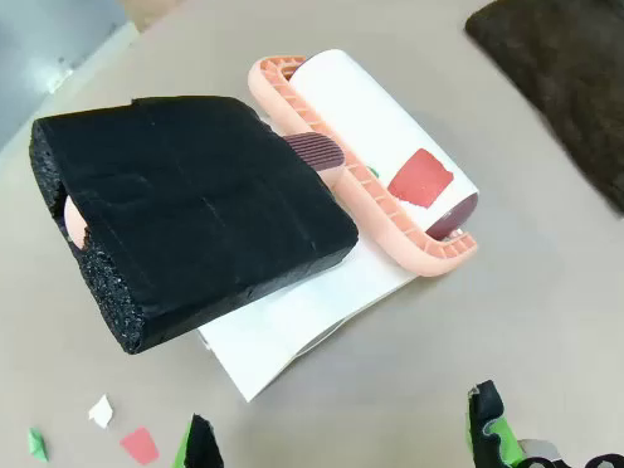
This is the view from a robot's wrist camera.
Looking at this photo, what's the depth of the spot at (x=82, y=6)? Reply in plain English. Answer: Looks like 1.072 m.
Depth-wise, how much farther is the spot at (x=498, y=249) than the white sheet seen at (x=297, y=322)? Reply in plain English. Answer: The gap is 0.055 m.
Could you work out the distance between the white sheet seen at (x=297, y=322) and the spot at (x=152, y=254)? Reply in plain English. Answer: That's roughly 0.083 m.
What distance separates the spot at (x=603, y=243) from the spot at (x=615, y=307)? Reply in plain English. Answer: Somewhere around 0.037 m.
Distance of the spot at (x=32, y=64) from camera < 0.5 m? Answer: No
